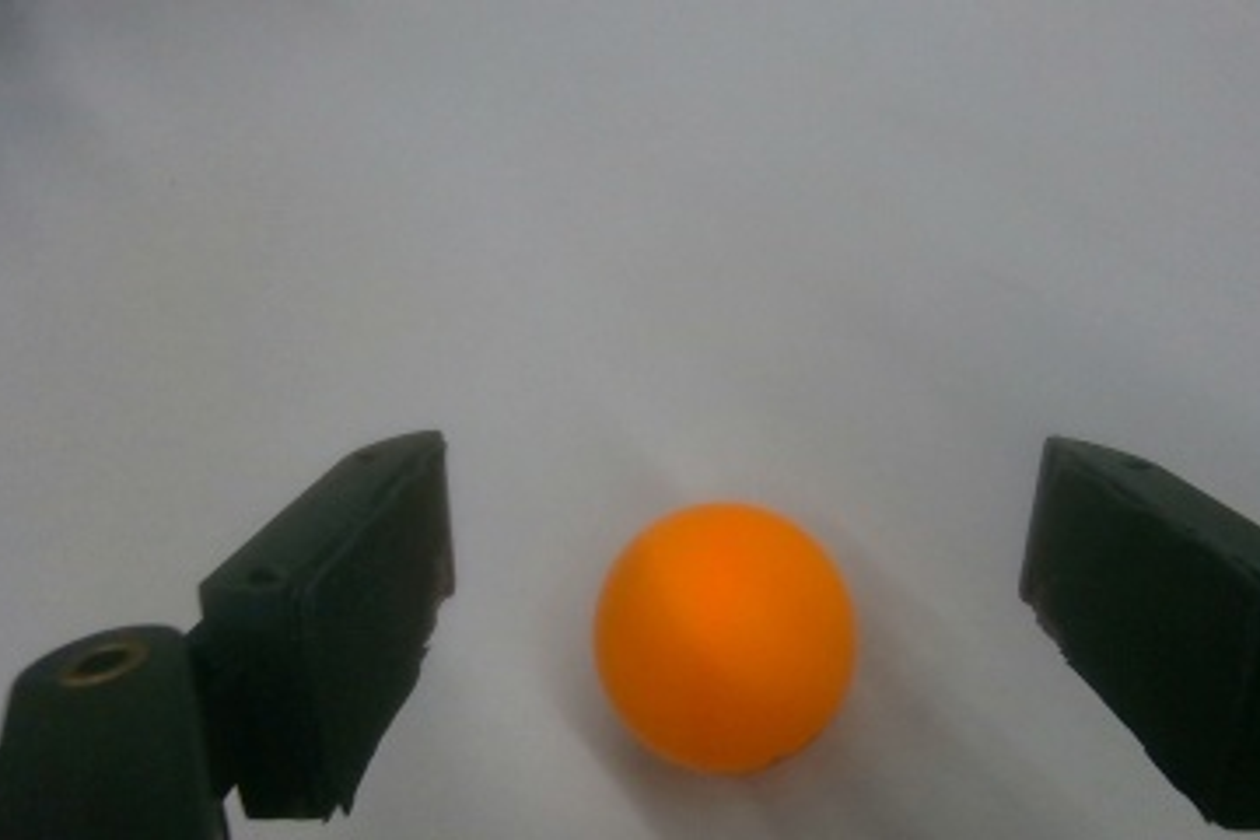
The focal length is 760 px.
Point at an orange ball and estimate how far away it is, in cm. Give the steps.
Pixel: (726, 631)
Edges: (724, 505), (724, 775)
Span in the image = 775 - 505 = 270 px
Real span ≈ 4.0 cm
Depth = focal length × real span / span in the image = 760 × 4.0 / 270 = 11.3 cm
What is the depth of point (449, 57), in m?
0.247
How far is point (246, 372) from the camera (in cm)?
18.5
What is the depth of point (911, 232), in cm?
19.3
